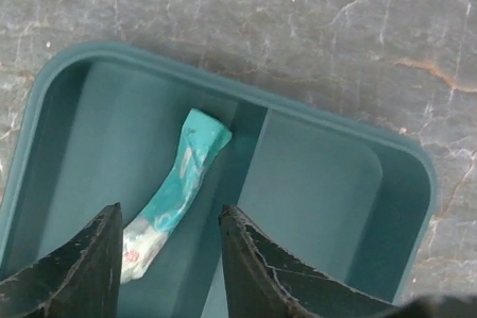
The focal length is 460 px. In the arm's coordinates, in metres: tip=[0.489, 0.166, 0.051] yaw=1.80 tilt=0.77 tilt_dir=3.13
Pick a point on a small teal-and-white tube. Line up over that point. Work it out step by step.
Small teal-and-white tube: at (180, 187)
Spot straight below the gripper: (156, 196)
Offset right in the image ≈ 0.009 m
Offset up in the image ≈ 0.003 m
Image right, in the arm's axes = (cos(yaw), sin(yaw)) = (cos(1.80), sin(1.80)) = (-0.227, 0.974)
Image up, in the arm's axes = (-sin(yaw), cos(yaw)) = (-0.974, -0.227)
Move = offset right × image right + offset up × image up = 0.009 × (-0.227, 0.974) + 0.003 × (-0.974, -0.227) = (-0.005, 0.008) m
New position = tip + move = (0.489, 0.166) + (-0.005, 0.008) = (0.484, 0.174) m
Distance to move = √((-0.005)² + 0.008²) = 0.009 m
Lined up to begin with (within 0.02 m)? 0.009 < 0.02, so yes
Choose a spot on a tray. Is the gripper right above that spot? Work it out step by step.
Tray: at (408, 182)
Spot straight below the gripper: (156, 196)
Offset right in the image ≈ 0.102 m
Offset up in the image ≈ 0.003 m
Image right, in the arm's axes = (cos(yaw), sin(yaw)) = (cos(1.80), sin(1.80)) = (-0.227, 0.974)
Image up, in the arm's axes = (-sin(yaw), cos(yaw)) = (-0.974, -0.227)
Move = offset right × image right + offset up × image up = 0.102 × (-0.227, 0.974) + 0.003 × (-0.974, -0.227) = (-0.026, 0.099) m
New position = tip + move = (0.489, 0.166) + (-0.026, 0.099) = (0.463, 0.265) m
Distance to move = √((-0.026)² + 0.099²) = 0.102 m
Lined up (within 0.02 m)? 0.102 ≥ 0.02, so no
